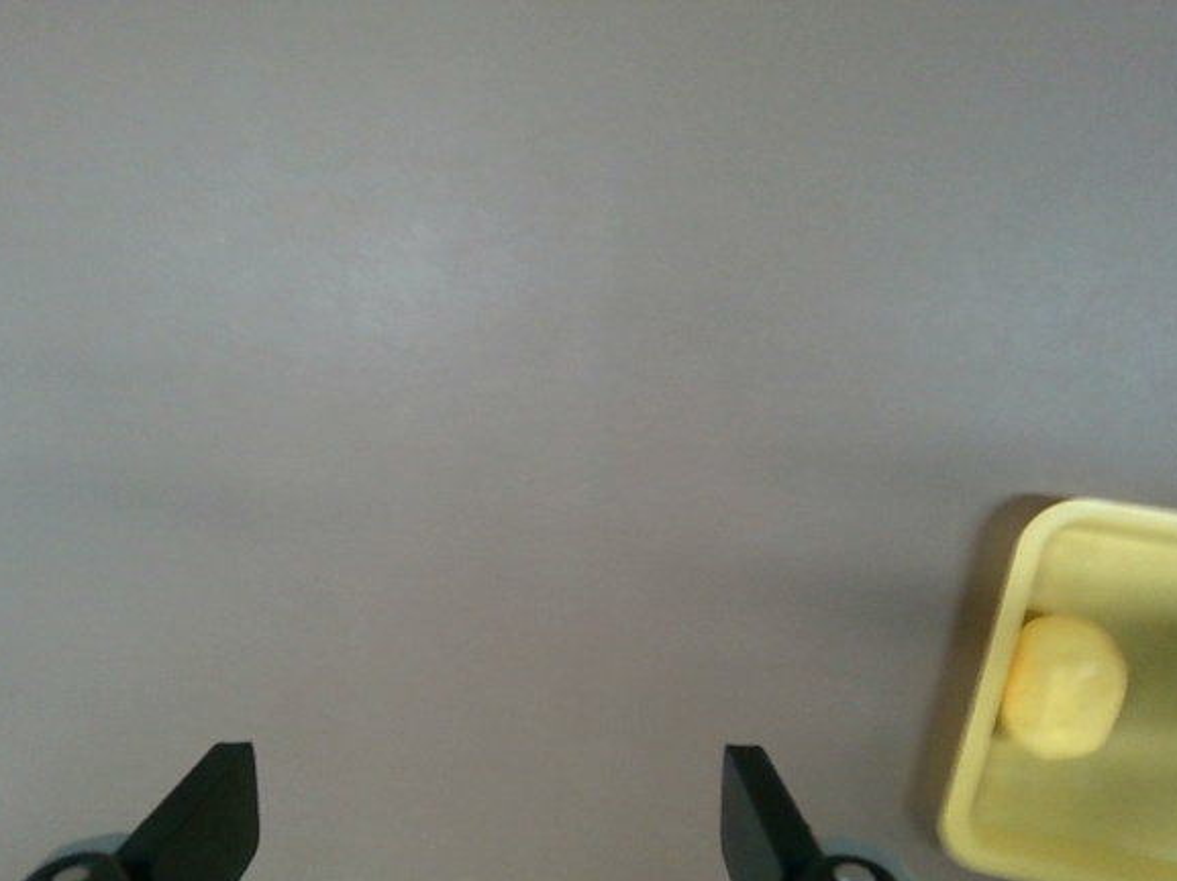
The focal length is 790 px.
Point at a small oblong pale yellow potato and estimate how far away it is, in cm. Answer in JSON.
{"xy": [1067, 684], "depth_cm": 49.3}
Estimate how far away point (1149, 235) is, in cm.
48.1
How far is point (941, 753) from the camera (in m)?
0.556
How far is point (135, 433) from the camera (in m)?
0.620
